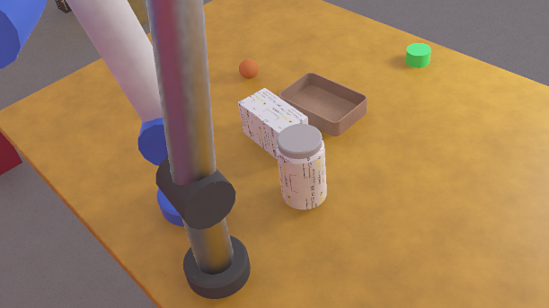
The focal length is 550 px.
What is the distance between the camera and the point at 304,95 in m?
1.119

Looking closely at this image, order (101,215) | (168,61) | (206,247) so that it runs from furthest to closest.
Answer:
1. (101,215)
2. (206,247)
3. (168,61)

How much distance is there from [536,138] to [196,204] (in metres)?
0.631

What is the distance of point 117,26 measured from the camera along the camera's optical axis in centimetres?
67.6

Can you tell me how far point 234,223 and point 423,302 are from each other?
31.2 centimetres

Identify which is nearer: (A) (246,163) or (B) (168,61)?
(B) (168,61)

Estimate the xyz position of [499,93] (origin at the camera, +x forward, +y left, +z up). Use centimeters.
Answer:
(106.8, -42.4, 11.4)

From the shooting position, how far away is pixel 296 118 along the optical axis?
95.8 cm

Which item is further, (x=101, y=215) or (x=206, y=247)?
(x=101, y=215)

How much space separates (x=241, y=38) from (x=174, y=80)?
2.520ft

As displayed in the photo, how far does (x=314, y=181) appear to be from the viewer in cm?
85.9

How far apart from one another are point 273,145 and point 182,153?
358 millimetres

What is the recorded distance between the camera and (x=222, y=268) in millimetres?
782

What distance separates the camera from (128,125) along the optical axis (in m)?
1.111

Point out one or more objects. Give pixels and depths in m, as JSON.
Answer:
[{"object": "cap", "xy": [418, 55], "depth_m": 1.135}, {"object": "ball", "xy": [248, 68], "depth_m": 1.156}, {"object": "tray", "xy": [325, 102], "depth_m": 1.096}, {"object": "jar", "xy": [302, 166], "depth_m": 0.829}]

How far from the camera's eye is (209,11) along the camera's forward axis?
1.426 m

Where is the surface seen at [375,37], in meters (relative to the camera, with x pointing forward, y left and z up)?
(1.255, -0.226, 0.263)

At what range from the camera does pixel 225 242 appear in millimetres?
760
